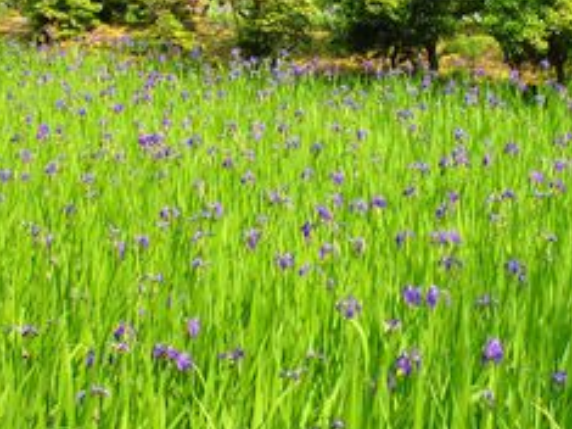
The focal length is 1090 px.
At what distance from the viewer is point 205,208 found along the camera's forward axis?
14.7 ft

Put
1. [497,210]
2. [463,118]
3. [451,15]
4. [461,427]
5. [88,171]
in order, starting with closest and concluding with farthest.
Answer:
[461,427]
[497,210]
[88,171]
[463,118]
[451,15]

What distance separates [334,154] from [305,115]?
116 centimetres

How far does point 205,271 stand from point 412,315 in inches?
28.5

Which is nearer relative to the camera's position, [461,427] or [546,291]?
[461,427]

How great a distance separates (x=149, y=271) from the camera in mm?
3536

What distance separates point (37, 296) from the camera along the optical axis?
3380mm

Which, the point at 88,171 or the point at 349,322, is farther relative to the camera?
the point at 88,171

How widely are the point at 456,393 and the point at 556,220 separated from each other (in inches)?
74.8

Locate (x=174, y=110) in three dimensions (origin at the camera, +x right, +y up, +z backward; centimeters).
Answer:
(-74, 69, -732)

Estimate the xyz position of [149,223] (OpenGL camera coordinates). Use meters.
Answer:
(-0.53, -0.03, -4.29)

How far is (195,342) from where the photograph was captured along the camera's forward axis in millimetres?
2995

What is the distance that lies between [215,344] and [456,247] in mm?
1177

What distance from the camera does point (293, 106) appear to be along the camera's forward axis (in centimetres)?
751

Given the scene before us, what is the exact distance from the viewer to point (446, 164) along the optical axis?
17.3ft

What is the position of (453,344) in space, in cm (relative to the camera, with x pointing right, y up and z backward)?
(45, -35, -292)

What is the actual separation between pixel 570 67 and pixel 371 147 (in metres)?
3.53

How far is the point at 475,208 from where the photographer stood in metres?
4.50

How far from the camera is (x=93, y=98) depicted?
7.81 metres

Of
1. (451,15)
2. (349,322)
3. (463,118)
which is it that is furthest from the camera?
(451,15)

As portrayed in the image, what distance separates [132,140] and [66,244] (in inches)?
91.7

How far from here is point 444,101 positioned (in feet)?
24.7

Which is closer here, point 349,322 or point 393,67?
point 349,322
